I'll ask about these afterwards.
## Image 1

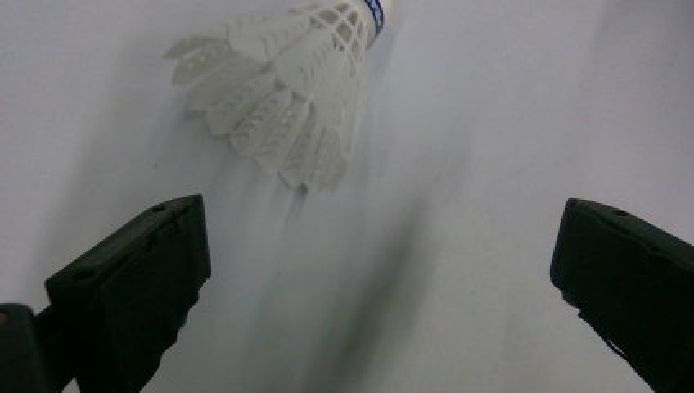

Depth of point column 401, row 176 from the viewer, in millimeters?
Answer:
143 millimeters
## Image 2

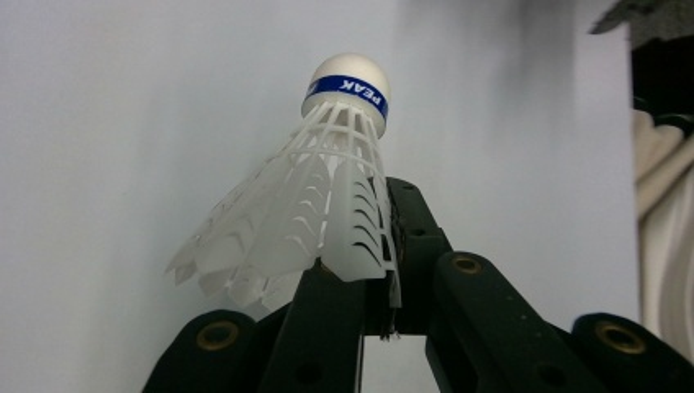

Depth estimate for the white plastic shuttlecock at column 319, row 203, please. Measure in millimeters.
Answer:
89 millimeters
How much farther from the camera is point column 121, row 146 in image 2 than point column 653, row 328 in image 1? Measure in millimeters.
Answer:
150 millimeters
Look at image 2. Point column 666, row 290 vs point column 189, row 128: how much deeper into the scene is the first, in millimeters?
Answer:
39 millimeters
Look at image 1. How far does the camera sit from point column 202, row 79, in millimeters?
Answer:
138 millimeters
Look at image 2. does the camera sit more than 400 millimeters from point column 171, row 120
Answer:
nope
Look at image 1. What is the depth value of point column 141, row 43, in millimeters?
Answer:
137 millimeters
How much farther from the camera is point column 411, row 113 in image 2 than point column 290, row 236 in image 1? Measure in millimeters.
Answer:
95 millimeters
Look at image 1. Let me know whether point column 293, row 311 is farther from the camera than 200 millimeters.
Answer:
nope
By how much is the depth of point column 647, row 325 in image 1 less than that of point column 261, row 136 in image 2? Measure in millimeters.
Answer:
156 millimeters
